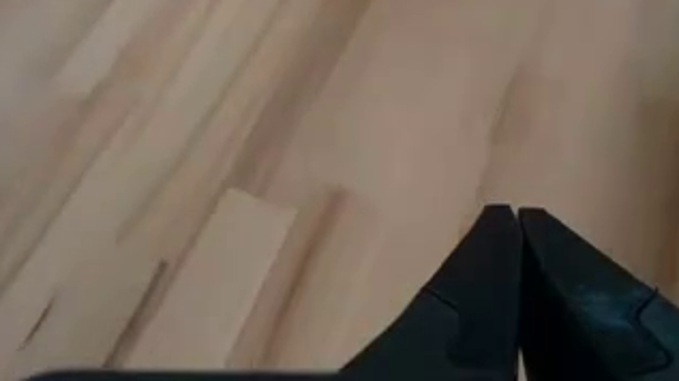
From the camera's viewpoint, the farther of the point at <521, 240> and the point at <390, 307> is the point at <390, 307>.
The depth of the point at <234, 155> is 16.8 inches.
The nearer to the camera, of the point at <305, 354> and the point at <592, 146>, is the point at <305, 354>.
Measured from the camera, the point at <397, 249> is 16.3 inches away.
